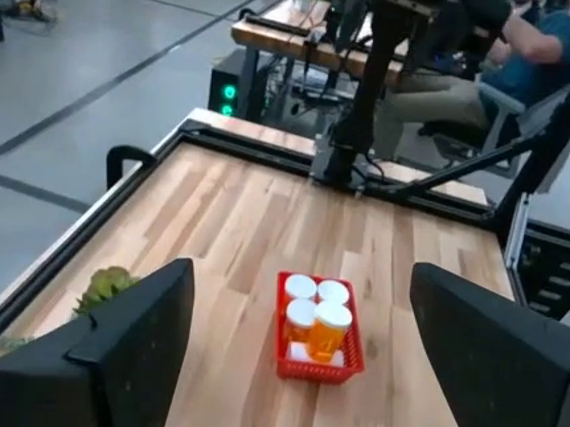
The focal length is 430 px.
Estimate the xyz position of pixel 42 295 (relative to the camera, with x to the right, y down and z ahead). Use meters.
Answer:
(-0.338, 0.115, 0.584)

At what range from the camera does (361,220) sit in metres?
0.88

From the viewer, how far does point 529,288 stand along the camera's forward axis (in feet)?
3.29

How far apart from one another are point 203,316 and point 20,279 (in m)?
0.26

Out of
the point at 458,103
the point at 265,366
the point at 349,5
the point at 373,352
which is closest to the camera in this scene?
the point at 349,5

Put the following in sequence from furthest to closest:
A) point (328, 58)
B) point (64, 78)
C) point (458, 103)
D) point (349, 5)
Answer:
point (64, 78)
point (458, 103)
point (328, 58)
point (349, 5)

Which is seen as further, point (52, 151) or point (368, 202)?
point (52, 151)

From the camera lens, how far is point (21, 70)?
2.96 meters

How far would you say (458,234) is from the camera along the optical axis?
91.8 centimetres

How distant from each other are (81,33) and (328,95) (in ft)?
7.71

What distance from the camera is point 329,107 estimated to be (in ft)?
9.99

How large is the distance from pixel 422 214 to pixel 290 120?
85.72 inches

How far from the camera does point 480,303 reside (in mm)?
85

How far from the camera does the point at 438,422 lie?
22.12 inches

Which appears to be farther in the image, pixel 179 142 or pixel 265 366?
pixel 179 142

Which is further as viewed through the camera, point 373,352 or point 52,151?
point 52,151

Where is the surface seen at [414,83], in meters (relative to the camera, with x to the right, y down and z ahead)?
(0.695, -0.696, 2.316)

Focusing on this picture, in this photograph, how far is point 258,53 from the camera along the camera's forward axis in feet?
6.60

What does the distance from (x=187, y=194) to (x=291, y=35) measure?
1.34m

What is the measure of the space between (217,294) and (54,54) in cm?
342.5

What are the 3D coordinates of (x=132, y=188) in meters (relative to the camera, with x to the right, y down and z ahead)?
(-0.286, -0.047, 0.794)

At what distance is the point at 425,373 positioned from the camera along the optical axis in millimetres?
617

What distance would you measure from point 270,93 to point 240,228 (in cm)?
228.6
